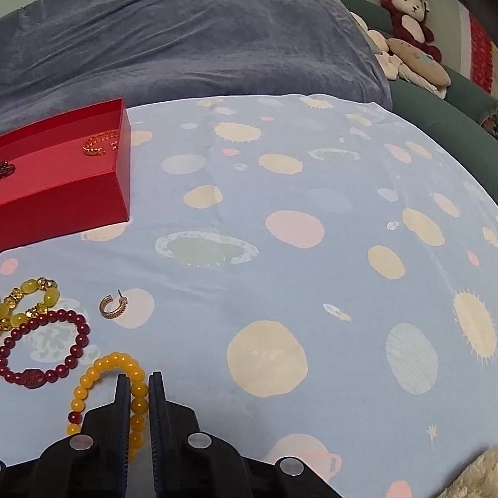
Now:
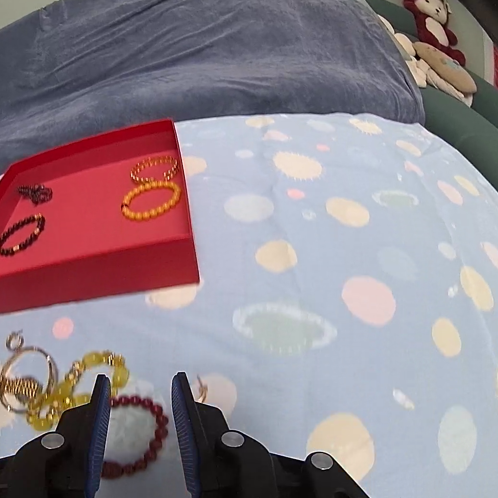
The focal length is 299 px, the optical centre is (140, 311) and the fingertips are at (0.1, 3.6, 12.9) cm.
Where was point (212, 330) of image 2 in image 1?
[135, 255]
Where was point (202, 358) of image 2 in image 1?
[125, 276]
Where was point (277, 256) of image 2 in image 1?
[204, 196]
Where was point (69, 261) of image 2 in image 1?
[14, 202]
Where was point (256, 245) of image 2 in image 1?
[185, 190]
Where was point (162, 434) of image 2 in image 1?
[83, 342]
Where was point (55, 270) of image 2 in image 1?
[3, 211]
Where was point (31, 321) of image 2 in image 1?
out of view
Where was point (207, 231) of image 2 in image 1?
[142, 183]
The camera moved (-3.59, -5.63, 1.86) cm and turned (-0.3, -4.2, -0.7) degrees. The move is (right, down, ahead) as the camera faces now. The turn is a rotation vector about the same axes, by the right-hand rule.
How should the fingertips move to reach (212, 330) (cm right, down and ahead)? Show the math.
In image 1: (135, 255)
Lens distortion: small
With the camera's turn undone = (135, 255) rotated by (0.3, 4.2, 0.7) degrees = (158, 253)
Parallax in y = 253 − 330 = -77 px
Pixels from centre = 253 − 311 = -58 px
Depth = (focal length × move down − pixels from centre × move ahead) / parallax = (299 × (-5.63) − (-58) × 1.86) / (-77) = (-1683.37 − (-107.88)) / (-77) = -1575.49 / (-77) = 20.5 cm
Right of the camera = (x − centre x) × depth / focal length = (212 − 140) × 20.5 / 299 = 4.9 cm
Down from the camera = (y − centre y) × depth / focal length = (330 − 311) × 20.5 / 299 = 1.3 cm
Offset = (right, down, depth) − fingertips = (4.9, 1.3, 20.5) − (0.1, 3.6, 12.9) = (4.8, -2.3, 7.6) cm
Between the fingers? no
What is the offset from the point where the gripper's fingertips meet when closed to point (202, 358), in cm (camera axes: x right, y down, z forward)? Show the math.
In image 1: (125, 276)
Lens distortion: small
With the camera's turn undone = (125, 276) rotated by (0.3, 4.2, 0.7) degrees = (147, 274)
Parallax in y = 274 − 358 = -84 px
Pixels from centre = 274 − 311 = -37 px
Depth = (focal length × move down − pixels from centre × move ahead) / parallax = (299 × (-5.63) − (-37) × 1.86) / (-84) = (-1683.37 − (-68.82)) / (-84) = -1614.55 / (-84) = 19.2 cm
Right of the camera = (x − centre x) × depth / focal length = (202 − 140) × 19.2 / 299 = 4.0 cm
Down from the camera = (y − centre y) × depth / focal length = (358 − 311) × 19.2 / 299 = 3.0 cm
Offset = (right, down, depth) − fingertips = (4.0, 3.0, 19.2) − (0.1, 3.6, 12.9) = (3.9, -0.6, 6.3) cm
Between the fingers? no
